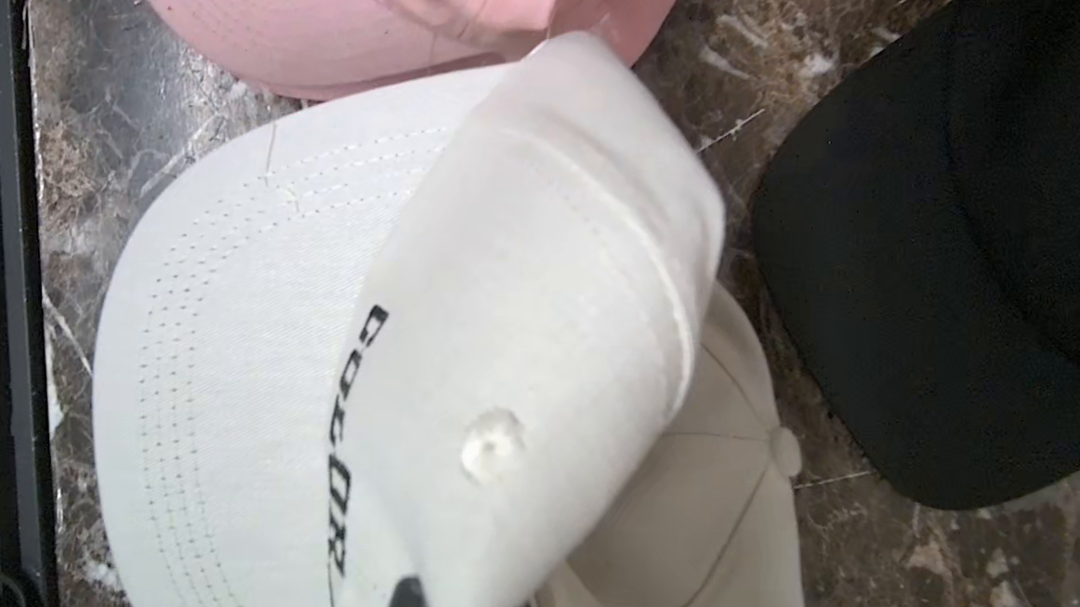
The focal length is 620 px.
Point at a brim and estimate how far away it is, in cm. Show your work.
Position in the image: (972, 411)
Opposite edges: (828, 97), (1041, 487)
Size in pixels = √((1041 - 828)² + (487 - 97)²) = 444 px
Physical size ≈ 17.2 cm
Depth = focal length · physical size / size in pixels = 620 · 17.2 / 444 = 24.0 cm
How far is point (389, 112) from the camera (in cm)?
17.4
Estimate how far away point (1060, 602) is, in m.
0.26
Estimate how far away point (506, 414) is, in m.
0.08
